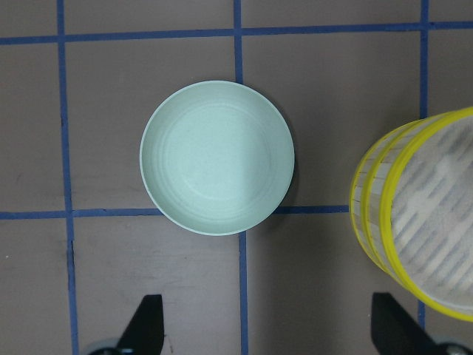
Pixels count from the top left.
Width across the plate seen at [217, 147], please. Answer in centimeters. 20.0 cm
